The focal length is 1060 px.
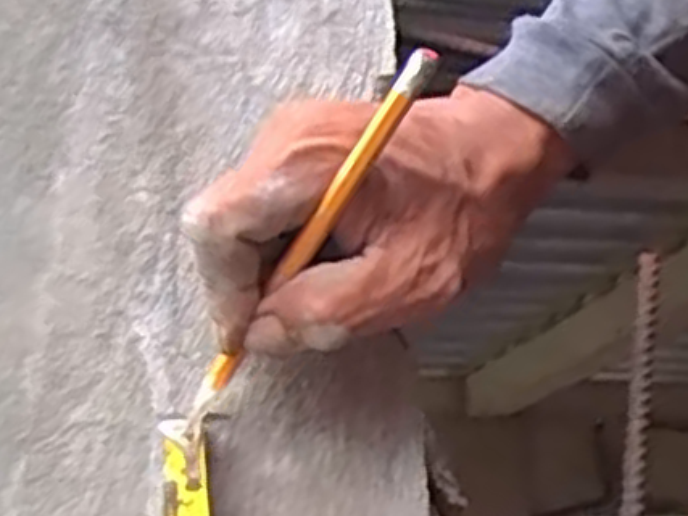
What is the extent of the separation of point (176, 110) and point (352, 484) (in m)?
0.165

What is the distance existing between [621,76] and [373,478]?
0.172 metres

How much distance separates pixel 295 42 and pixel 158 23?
6.0 cm

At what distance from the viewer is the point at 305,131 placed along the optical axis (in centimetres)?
34.8

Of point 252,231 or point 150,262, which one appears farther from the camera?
point 150,262

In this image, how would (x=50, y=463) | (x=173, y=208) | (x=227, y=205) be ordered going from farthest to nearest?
(x=173, y=208) → (x=50, y=463) → (x=227, y=205)

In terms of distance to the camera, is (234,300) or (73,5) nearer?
(234,300)

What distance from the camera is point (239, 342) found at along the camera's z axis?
358mm

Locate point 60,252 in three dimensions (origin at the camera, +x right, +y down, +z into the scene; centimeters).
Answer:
(-10.8, -0.2, 40.0)

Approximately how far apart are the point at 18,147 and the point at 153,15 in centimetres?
8.4

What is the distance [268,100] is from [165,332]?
0.113 m

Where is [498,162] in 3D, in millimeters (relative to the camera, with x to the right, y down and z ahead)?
(53, -33, 374)

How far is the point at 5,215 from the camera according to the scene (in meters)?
0.400

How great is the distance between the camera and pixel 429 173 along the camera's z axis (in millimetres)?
355

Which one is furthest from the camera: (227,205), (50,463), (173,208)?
(173,208)

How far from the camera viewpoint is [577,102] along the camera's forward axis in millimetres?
385

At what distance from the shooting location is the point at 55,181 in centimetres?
41.0

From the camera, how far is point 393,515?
15.74 inches

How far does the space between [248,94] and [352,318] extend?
14.0 cm

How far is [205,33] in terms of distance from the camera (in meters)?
0.449

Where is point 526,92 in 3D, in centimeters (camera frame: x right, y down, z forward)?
(6.6, -6.0, 38.9)

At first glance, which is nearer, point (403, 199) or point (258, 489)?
point (403, 199)

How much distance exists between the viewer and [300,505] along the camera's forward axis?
39.1 cm
